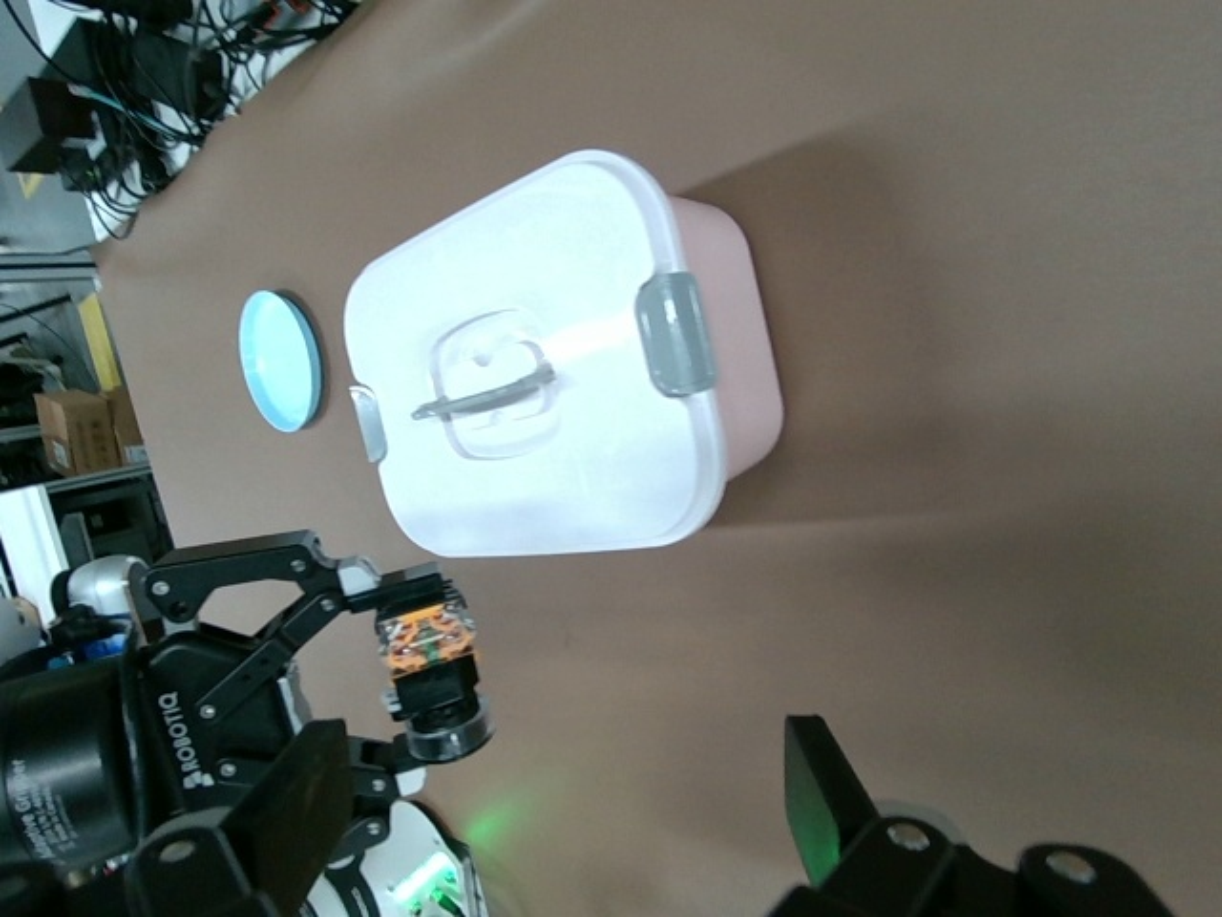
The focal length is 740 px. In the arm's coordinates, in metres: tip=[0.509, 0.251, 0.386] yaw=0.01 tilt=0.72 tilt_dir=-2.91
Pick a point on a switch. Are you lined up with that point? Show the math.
Switch: at (424, 648)
Where the gripper would land, going straight down: (1004, 429)
Gap right in the image ~ -0.126 m
Gap up in the image ~ -0.045 m
Image right, in the arm's axes = (cos(yaw), sin(yaw)) = (cos(0.01), sin(0.01)) = (1.000, 0.010)
Image up, in the arm's axes = (-sin(yaw), cos(yaw)) = (-0.010, 1.000)
Move = gap right * image right + gap up * image up = -0.126 * (1.000, 0.010) + (-0.045) * (-0.010, 1.000) = (-0.126, -0.046) m
Goal = tip + move = (0.509, 0.251) + (-0.126, -0.046) = (0.383, 0.205) m
Distance to move = sqrt((-0.126)**2 + (-0.046)**2) = 0.134 m
Lined up (within 0.02 m)? 0.134 >= 0.02, so no
